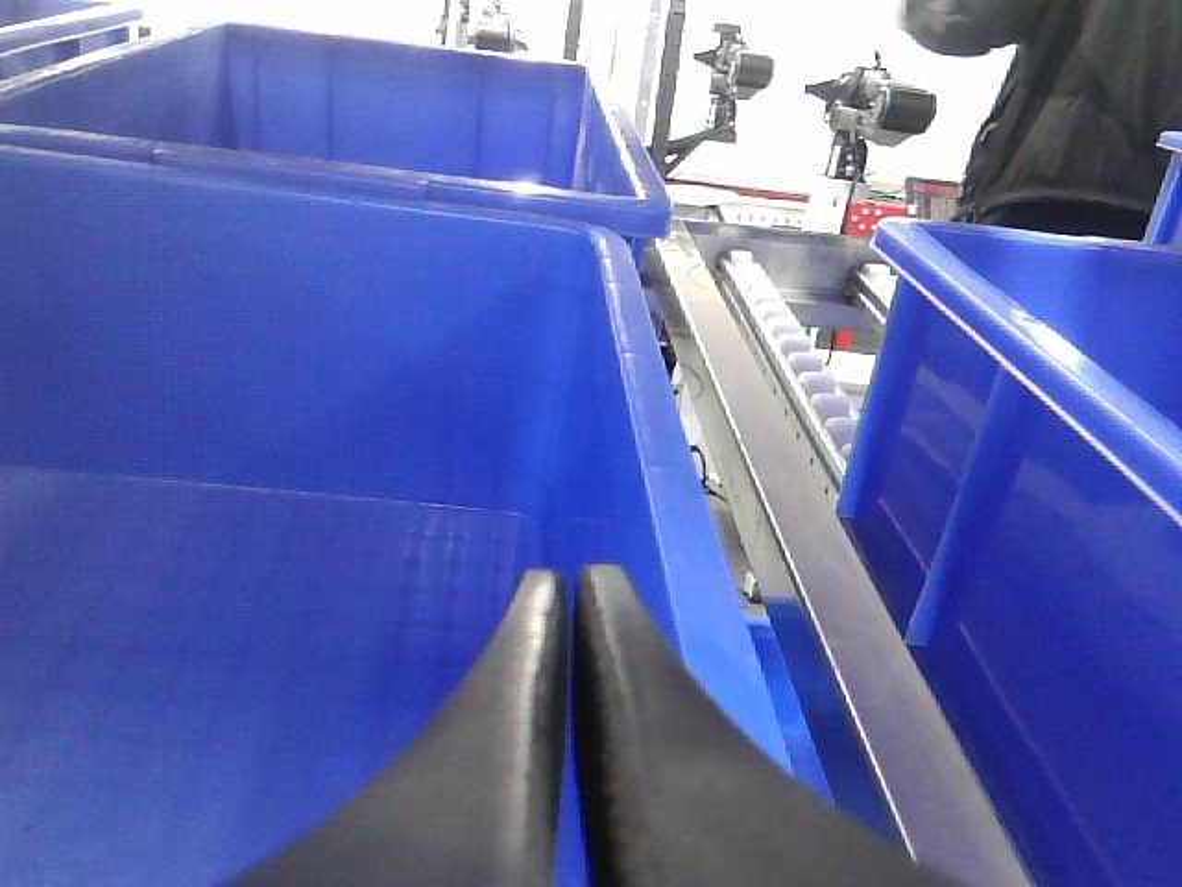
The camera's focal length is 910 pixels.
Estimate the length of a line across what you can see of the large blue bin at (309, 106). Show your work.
True span ~ 36.4 cm
Opposite edges: (81, 65), (652, 169)
Apparent span = sqrt((652 - 81)**2 + (169 - 65)**2) = 580 px
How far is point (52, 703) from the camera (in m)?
0.34
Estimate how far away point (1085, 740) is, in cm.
31.2
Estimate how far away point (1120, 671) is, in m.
0.30
